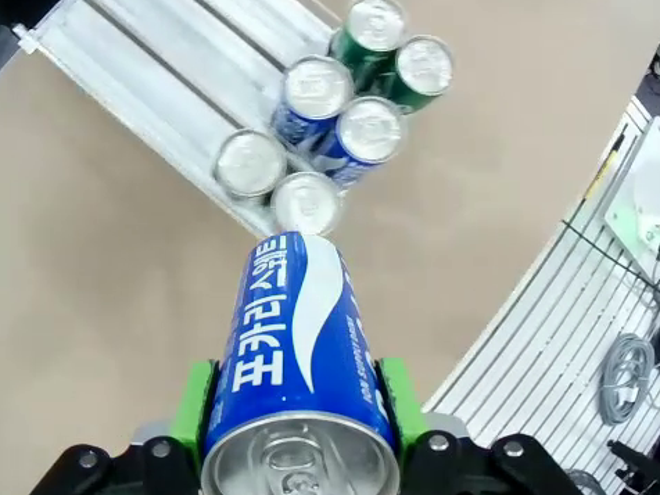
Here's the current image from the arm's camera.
Guess how far the point at [492, 154] is from the lens. In centimeters, please. Roughly is fine.

54 cm or so.

Which object lies further away from the lens, the point at [340, 135] or the lanes located at [161, 4]?

The farther one is the lanes located at [161, 4].

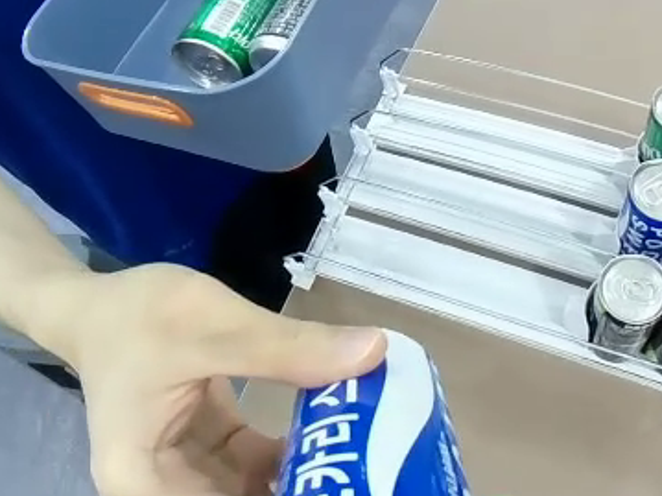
Guess how far the point at [611, 330] is from the lens. In centimeters, please. Roughly is fine.

45 cm or so.

Which object lies further away from the lens, the point at [397, 236] or the point at [72, 69]?

The farther one is the point at [397, 236].

